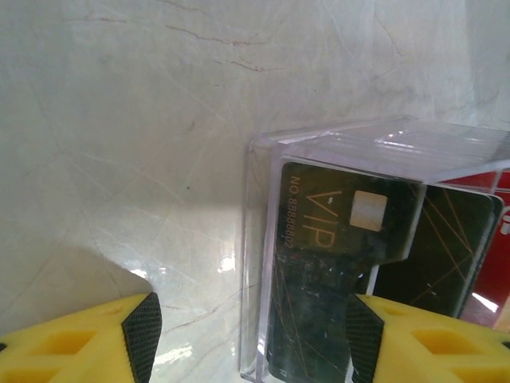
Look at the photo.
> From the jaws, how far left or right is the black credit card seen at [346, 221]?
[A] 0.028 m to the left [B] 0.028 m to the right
B
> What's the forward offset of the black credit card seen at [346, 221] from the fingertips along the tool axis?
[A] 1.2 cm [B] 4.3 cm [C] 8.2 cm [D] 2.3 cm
A
